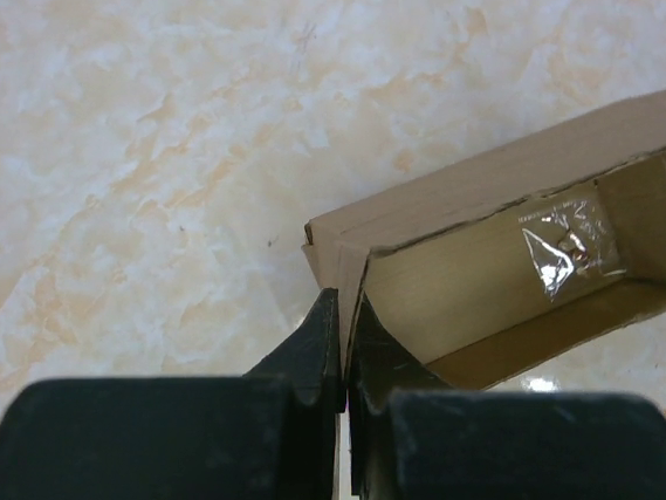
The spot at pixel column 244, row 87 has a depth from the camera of 29.2 cm.
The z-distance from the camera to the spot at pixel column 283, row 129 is 28.7 cm.
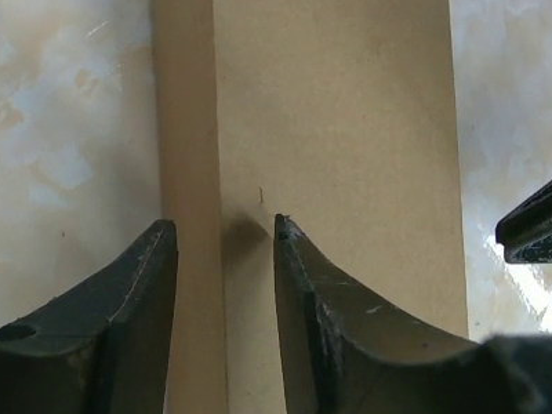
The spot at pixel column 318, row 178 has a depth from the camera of 16.5 cm.
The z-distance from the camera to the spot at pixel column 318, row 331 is 8.1 cm.
